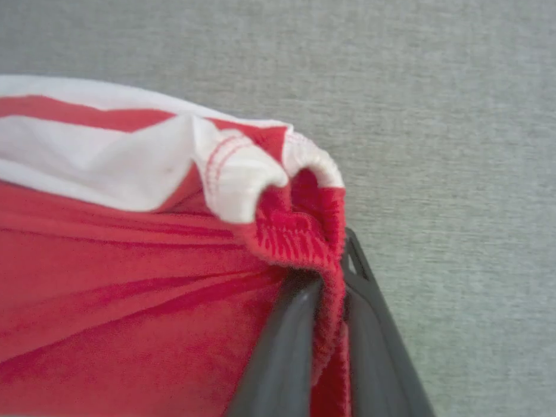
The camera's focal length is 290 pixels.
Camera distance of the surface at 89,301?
4.0in.

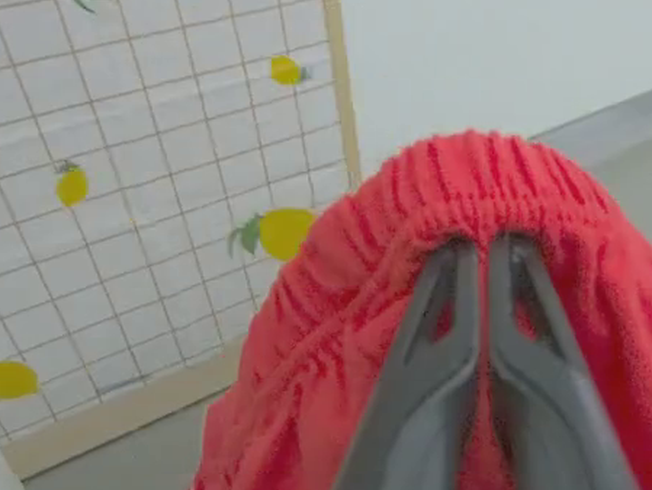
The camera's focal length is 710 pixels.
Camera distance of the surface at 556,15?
43.3in.

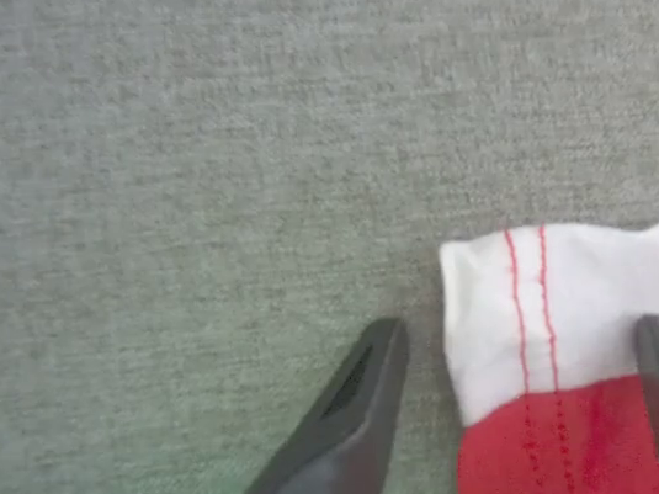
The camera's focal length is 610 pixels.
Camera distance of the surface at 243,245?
4.1in.

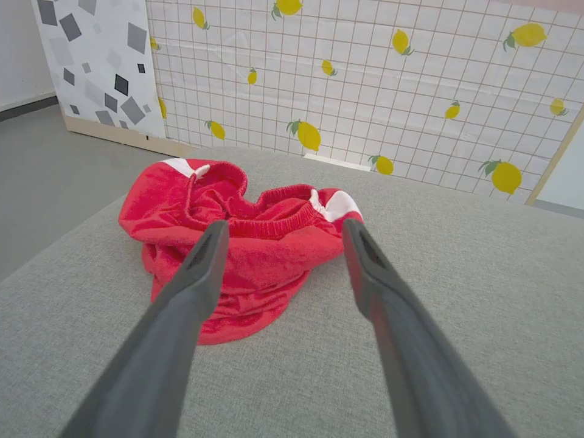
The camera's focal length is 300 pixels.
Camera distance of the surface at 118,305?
9.0in.

